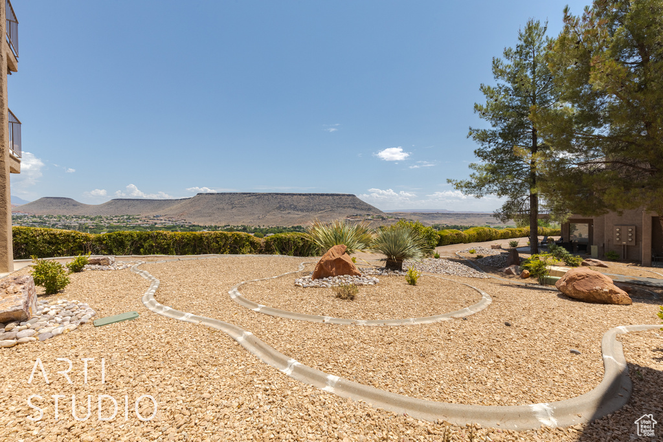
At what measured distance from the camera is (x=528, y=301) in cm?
549

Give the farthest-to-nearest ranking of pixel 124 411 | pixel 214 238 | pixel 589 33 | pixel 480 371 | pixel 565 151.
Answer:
pixel 214 238 > pixel 565 151 > pixel 589 33 > pixel 480 371 > pixel 124 411

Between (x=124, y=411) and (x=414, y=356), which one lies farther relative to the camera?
(x=414, y=356)

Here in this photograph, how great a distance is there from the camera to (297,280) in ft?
22.1

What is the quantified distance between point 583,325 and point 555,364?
177 cm

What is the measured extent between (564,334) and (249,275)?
6.83m

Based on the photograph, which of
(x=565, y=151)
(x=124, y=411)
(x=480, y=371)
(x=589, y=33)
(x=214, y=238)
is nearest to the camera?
(x=124, y=411)

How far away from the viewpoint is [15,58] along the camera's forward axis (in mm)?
8148

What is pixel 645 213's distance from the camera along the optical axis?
436 inches

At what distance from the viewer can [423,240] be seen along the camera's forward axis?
9406 mm

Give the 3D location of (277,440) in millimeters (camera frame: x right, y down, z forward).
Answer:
(-402, 1631, 2023)

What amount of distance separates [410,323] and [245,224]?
197 feet

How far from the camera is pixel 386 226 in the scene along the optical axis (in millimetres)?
9766

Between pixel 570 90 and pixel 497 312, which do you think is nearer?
pixel 497 312

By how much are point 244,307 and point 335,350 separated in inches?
89.4

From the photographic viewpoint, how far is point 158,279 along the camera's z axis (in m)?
6.88

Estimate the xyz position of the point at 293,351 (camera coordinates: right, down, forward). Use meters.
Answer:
(-0.46, 1.58, 3.30)

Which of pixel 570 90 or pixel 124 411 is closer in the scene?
pixel 124 411

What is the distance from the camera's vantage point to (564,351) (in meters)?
3.34

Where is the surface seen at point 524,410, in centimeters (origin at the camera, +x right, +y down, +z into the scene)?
(163, 161, 231)

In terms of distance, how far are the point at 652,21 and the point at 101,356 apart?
42.5 feet

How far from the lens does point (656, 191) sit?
21.7ft

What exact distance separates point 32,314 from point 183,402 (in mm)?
3449
